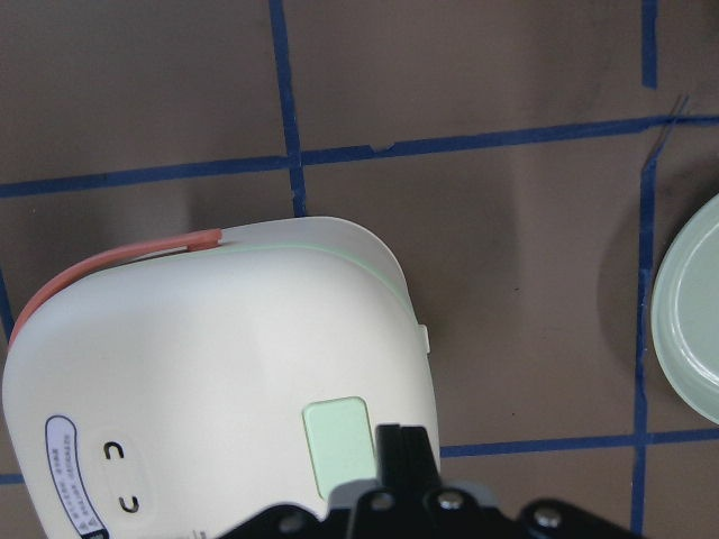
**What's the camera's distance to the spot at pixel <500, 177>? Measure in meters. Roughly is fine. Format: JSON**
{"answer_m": 0.36}

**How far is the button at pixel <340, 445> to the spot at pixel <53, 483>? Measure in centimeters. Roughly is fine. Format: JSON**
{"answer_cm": 13}

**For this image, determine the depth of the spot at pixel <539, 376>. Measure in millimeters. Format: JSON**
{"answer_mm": 395}

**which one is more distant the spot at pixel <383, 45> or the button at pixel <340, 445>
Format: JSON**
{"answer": "spot at pixel <383, 45>"}

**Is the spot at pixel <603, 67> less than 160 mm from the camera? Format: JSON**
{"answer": false}

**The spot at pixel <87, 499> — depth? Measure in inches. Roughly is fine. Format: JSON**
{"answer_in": 9}

